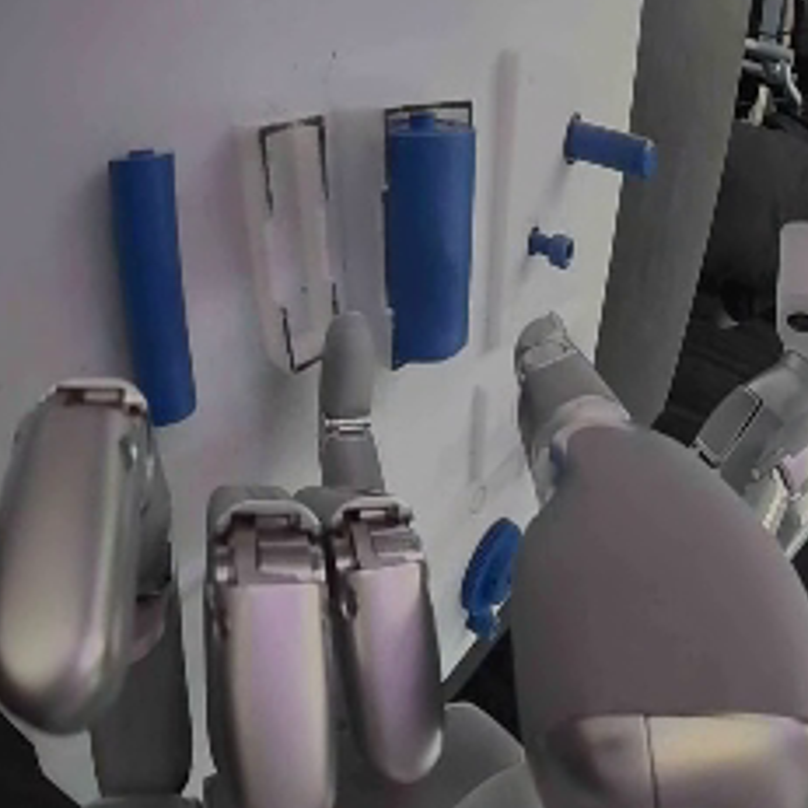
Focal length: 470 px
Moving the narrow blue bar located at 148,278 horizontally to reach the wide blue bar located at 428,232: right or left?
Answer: right
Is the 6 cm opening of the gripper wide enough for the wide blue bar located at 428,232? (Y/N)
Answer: Y
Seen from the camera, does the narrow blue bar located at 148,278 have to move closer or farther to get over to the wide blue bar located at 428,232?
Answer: farther
